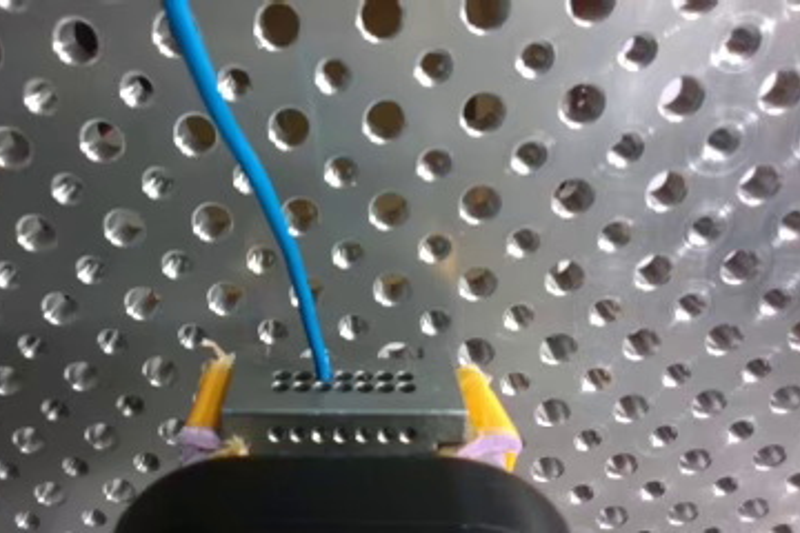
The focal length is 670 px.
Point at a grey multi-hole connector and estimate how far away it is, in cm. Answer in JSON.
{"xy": [387, 411], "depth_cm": 10.7}
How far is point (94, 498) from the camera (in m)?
0.193
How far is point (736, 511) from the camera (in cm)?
19.3
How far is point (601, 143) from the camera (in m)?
0.141
